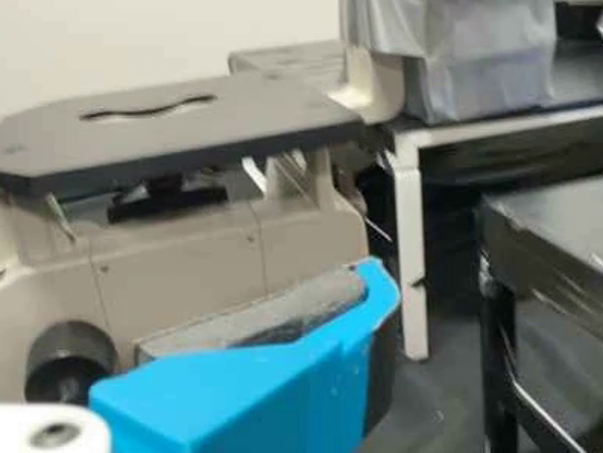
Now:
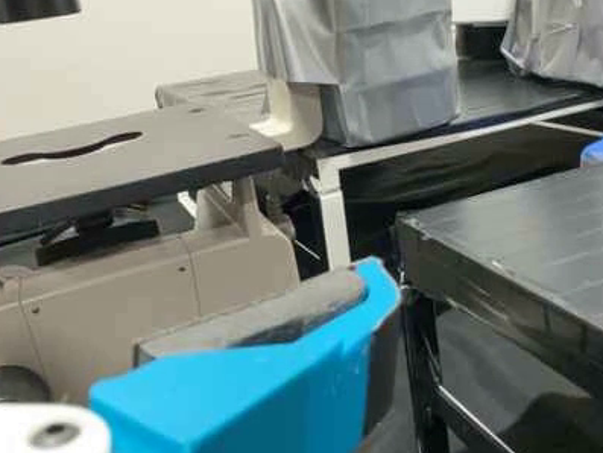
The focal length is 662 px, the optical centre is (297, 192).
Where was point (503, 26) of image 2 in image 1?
[601, 5]
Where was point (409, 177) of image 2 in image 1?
[483, 160]
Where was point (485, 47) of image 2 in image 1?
[579, 27]
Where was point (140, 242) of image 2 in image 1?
[209, 208]
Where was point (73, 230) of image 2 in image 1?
[144, 191]
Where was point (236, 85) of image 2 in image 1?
[312, 55]
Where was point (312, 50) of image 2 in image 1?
[399, 19]
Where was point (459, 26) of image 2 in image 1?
[554, 2]
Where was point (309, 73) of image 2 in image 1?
[394, 43]
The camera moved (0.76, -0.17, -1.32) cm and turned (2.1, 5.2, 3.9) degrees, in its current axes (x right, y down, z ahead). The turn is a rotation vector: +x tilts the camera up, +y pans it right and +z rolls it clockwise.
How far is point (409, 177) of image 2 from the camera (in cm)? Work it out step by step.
Match in image 1: (483, 160)
Lens distortion: small
With the camera's turn undone = (483, 160) rotated by (-2.1, -5.2, -3.9) degrees = (418, 174)
Parallax in x = 418 - 409 = 9 px, too small to triangulate
Depth ~ 81.6 cm
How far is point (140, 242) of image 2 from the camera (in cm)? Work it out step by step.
Match in image 1: (209, 208)
Lens distortion: small
With the camera's turn undone = (209, 208) rotated by (-2.1, -5.2, -3.9) degrees = (149, 241)
Parallax in x = 149 - 140 = 9 px, too small to triangulate
Depth ~ 39.6 cm
